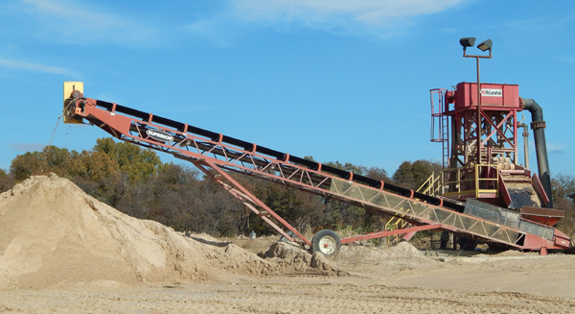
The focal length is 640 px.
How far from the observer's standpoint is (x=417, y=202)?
22.4m

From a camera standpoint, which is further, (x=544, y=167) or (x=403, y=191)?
(x=544, y=167)

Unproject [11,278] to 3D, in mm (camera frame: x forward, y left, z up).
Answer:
(15211, 6525, -2872)

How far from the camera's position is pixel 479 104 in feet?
86.7

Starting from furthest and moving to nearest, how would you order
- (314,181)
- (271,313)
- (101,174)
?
1. (101,174)
2. (314,181)
3. (271,313)

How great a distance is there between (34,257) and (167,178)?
3460cm

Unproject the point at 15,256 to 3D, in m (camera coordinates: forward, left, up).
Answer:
(15.69, 6.61, -2.43)

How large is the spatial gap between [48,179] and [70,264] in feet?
10.4

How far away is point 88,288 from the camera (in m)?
15.5

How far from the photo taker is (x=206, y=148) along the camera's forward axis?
69.5 ft

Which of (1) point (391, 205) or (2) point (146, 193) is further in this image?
(2) point (146, 193)

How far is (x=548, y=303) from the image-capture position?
524 inches

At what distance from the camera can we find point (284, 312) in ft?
39.6

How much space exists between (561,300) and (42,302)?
1079 cm

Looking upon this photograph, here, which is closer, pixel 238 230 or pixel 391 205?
pixel 391 205

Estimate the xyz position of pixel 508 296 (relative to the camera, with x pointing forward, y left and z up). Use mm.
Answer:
(14328, -4911, -3089)

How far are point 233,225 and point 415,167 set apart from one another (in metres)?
23.9

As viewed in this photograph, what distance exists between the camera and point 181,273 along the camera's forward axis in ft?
58.3

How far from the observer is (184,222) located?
39281 millimetres

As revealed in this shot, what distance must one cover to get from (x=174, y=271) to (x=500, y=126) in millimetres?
15997

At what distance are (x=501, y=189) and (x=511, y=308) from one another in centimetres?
1290

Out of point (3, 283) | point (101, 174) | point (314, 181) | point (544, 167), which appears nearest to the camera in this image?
point (3, 283)

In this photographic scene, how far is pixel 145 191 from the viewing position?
141 ft
